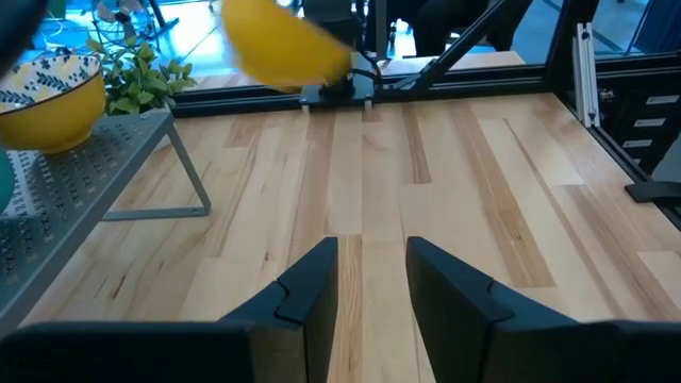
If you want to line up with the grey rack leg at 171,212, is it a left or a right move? Left, that's it.
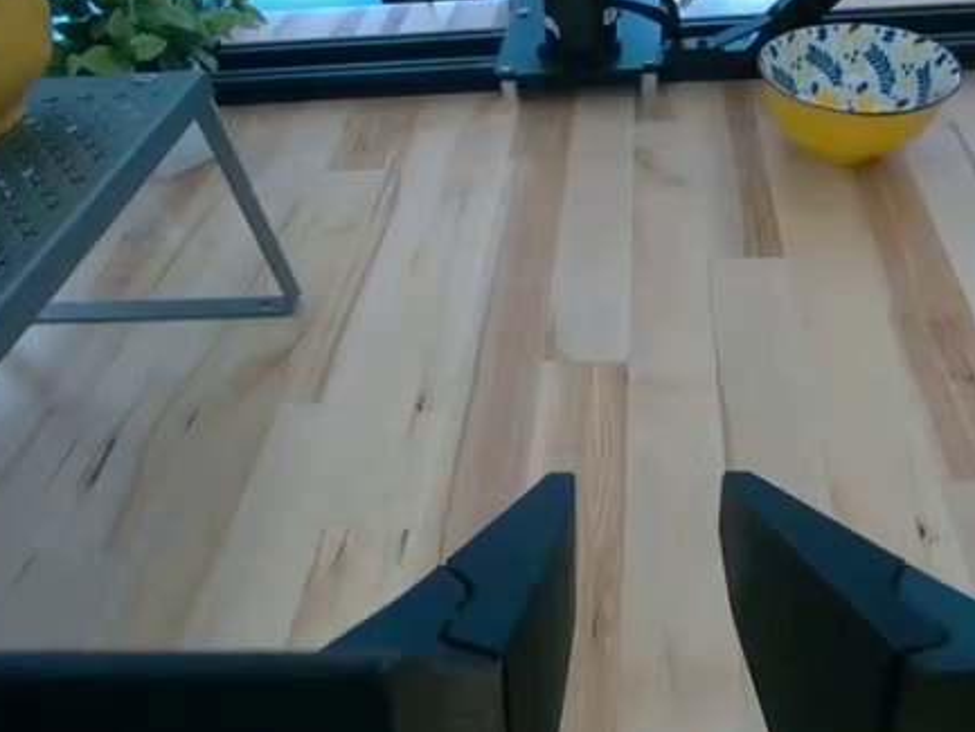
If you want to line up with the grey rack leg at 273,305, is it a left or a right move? Left, that's it.
